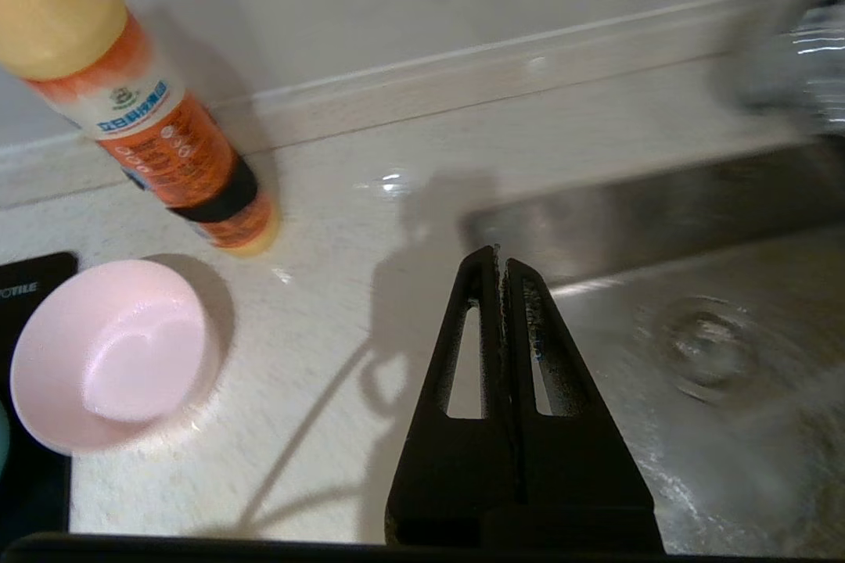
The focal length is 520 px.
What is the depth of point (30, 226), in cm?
40.3
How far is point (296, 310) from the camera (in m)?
0.372
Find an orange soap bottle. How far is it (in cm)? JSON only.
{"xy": [71, 44], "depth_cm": 20.1}
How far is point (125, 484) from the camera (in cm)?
33.1
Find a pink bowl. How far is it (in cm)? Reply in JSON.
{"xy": [116, 353], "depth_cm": 36.4}
